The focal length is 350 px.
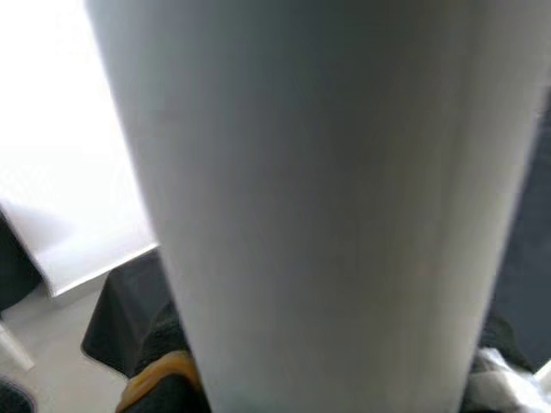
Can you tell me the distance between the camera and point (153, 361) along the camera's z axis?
0.221ft

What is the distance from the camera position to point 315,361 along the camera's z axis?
2.59 inches

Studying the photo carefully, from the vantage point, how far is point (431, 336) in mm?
65

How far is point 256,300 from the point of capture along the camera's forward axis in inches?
2.42

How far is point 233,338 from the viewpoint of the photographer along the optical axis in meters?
0.07

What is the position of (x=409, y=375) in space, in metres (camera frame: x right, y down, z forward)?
(0.026, 0.034, 0.068)

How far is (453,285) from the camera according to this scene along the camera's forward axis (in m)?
0.06

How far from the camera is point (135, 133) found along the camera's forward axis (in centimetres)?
6.1

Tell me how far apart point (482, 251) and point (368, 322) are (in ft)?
0.08

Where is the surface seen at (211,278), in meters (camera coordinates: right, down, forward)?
(-0.012, 0.014, 0.063)

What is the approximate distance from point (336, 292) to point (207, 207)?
26 mm

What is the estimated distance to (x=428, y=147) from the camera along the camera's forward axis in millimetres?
49

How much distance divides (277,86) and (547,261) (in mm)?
318

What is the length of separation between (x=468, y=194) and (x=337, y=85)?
0.088ft

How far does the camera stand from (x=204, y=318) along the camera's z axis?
68mm

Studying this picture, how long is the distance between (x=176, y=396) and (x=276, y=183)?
1.71 inches

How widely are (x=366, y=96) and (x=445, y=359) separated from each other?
0.177ft

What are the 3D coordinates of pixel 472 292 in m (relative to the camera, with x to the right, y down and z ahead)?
(0.036, 0.017, 0.064)
